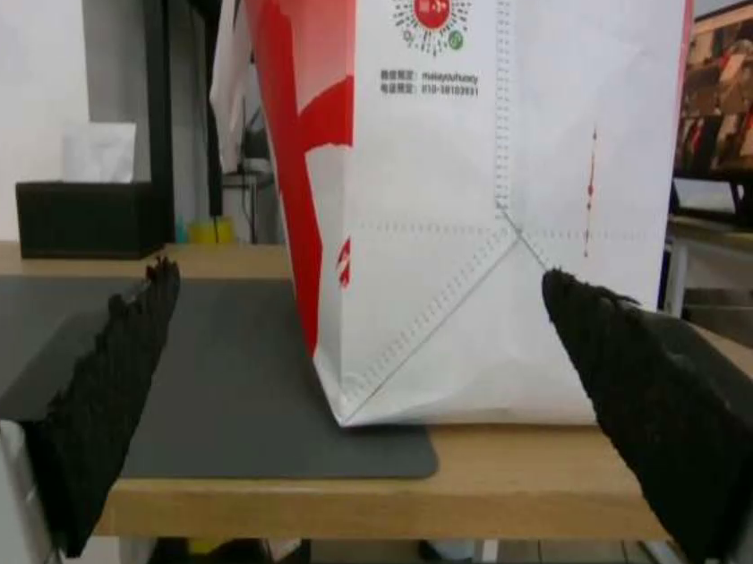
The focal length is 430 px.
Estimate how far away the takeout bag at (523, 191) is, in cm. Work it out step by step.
Physical size ≈ 25.1 cm
Edge pixels: (278, 191), (670, 191)
Size in the image = 670 - 278 = 392 px
Distance = focal length × physical size / size in the image = 430 × 25.1 / 392 = 27.5 cm
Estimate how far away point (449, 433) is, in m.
0.28
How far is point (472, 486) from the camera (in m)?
0.24
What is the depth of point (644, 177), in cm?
26.1
